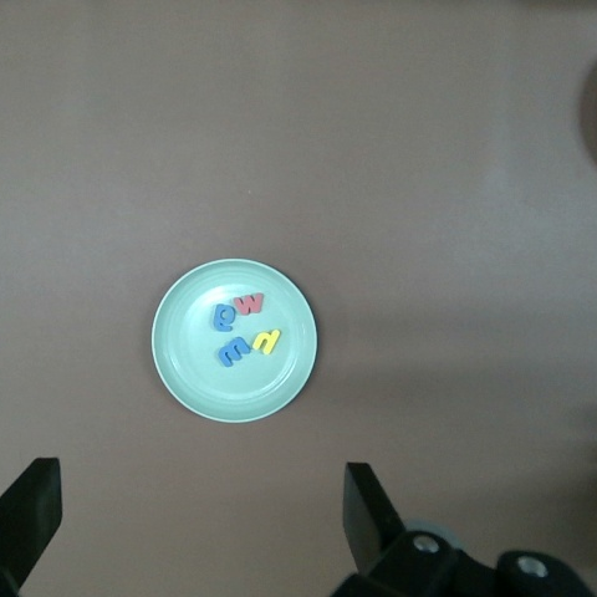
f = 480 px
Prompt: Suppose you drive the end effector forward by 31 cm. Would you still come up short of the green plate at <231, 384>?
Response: Yes

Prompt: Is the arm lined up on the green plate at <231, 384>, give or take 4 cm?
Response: No

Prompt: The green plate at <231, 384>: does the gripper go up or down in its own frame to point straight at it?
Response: Down

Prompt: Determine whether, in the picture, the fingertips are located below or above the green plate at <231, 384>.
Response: Below

